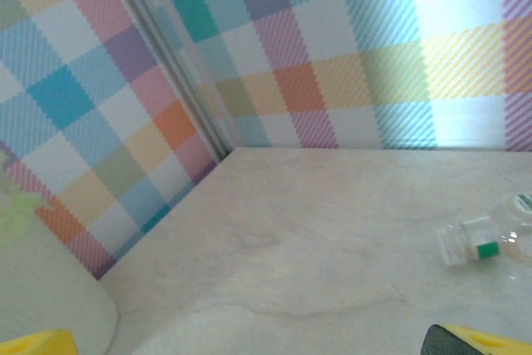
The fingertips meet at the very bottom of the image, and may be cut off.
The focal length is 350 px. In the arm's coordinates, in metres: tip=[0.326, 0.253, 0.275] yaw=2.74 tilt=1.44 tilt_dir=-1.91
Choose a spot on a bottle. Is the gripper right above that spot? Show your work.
Bottle: at (501, 232)
Spot straight below the gripper: below the image
Offset right in the image ≈ 0.170 m
Offset up in the image ≈ 0.204 m
Image right, in the arm's axes = (cos(yaw), sin(yaw)) = (cos(2.74), sin(2.74)) = (-0.920, 0.391)
Image up, in the arm's axes = (-sin(yaw), cos(yaw)) = (-0.391, -0.920)
Move = offset right · image right + offset up · image up = 0.170 · (-0.920, 0.391) + 0.204 · (-0.391, -0.920) = (-0.236, -0.121) m
Goal = tip + move = (0.326, 0.253) + (-0.236, -0.121) = (0.090, 0.132) m
Length of the move = √((-0.236)² + (-0.121)²) = 0.265 m
Lined up (within 0.02 m)? 0.265 ≥ 0.02, so no
